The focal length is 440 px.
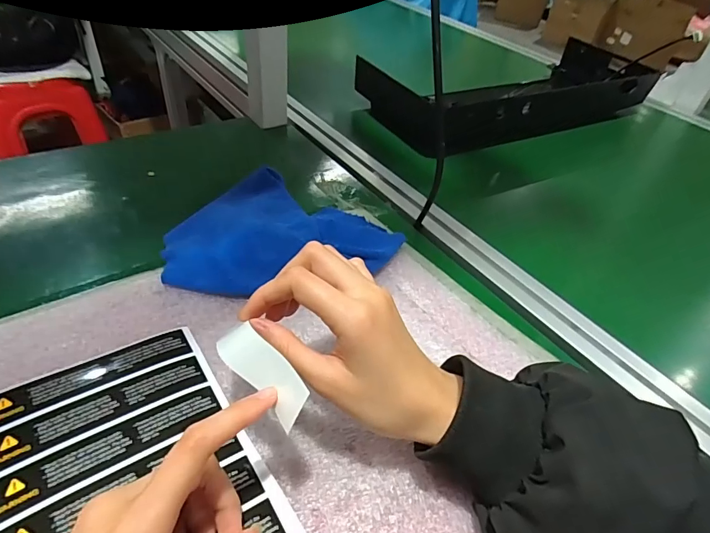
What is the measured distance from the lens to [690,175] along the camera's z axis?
2.446ft

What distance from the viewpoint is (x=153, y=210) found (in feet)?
1.528

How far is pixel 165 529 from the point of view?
0.173 m

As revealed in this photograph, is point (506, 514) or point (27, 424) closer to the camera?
point (506, 514)

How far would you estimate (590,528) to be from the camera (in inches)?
7.67

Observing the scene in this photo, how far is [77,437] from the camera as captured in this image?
0.822 ft

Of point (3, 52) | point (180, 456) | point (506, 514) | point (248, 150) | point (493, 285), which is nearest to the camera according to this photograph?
point (180, 456)

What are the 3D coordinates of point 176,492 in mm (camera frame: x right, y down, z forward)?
(-72, 91, 177)

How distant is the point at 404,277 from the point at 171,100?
0.932 m

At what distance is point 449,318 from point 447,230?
13.6 cm

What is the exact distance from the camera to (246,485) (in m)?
0.244

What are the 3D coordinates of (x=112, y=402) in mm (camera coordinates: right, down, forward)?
(-150, 84, 270)

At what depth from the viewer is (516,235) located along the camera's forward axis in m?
1.030

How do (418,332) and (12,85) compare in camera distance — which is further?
(12,85)

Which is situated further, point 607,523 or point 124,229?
point 124,229

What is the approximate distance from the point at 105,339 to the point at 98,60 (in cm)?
166.7

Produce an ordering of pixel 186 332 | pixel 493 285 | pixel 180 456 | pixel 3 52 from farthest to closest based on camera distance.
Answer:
1. pixel 3 52
2. pixel 493 285
3. pixel 186 332
4. pixel 180 456

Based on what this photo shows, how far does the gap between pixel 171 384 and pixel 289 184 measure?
1.291 ft

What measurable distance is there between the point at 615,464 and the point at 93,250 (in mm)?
452

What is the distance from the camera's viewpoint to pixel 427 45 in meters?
1.358

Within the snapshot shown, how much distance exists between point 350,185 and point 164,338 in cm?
27.9

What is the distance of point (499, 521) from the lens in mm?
218

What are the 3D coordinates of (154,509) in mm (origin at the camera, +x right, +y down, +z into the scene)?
(-78, 95, 171)
